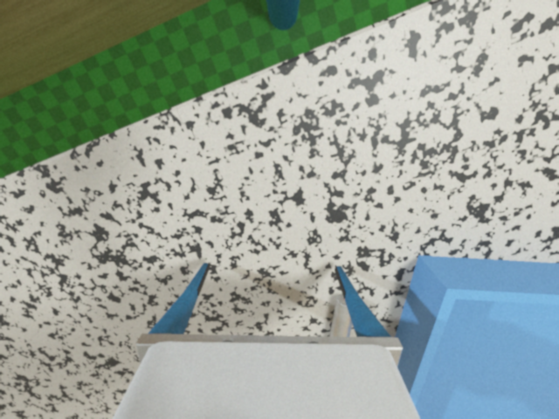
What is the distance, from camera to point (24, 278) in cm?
19.7

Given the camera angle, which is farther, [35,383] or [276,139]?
[35,383]

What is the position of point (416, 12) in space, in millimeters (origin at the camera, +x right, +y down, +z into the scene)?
(67, -96, 132)

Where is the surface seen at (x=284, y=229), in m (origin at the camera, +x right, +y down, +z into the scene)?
(0.003, 0.013, 0.178)

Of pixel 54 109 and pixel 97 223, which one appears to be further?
pixel 54 109

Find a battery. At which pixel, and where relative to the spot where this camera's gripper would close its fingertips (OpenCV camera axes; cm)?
(341, 319), offset (4.8, 3.9, 1.0)

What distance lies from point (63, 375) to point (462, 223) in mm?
341

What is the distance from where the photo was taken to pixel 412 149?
15.7cm

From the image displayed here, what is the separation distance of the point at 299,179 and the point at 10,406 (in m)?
0.345

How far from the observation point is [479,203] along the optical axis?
16.8 centimetres

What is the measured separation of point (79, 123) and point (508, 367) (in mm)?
1285

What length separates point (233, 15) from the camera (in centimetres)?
86.0

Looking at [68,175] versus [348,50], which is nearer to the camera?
[348,50]

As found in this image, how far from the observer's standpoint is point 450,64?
5.50 inches

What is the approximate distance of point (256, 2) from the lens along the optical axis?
0.846 m

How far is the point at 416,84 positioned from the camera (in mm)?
144

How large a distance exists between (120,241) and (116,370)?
0.427ft

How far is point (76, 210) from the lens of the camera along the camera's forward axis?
175mm
